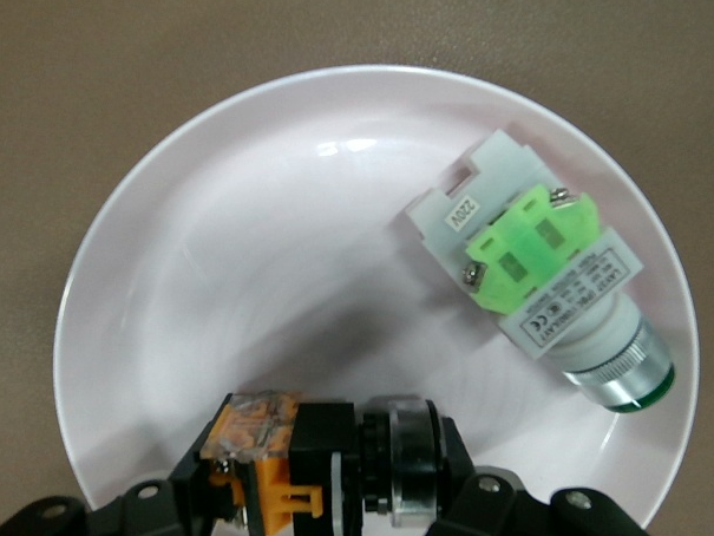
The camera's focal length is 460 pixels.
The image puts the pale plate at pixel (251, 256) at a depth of 14.0 centimeters.
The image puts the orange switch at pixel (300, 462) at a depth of 11.5 centimeters.
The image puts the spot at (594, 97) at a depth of 13.3 centimeters.
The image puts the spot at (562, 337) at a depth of 11.7 centimeters.
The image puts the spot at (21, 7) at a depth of 12.9 centimeters.
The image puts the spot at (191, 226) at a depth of 13.5 centimeters.
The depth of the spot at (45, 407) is 15.3 centimeters.
